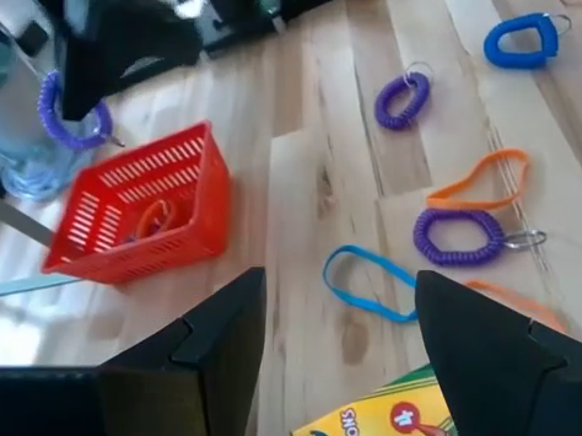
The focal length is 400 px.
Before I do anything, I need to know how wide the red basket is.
about 16.2 centimeters
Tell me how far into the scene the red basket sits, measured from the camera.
about 40.3 centimeters
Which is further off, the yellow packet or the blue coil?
the blue coil
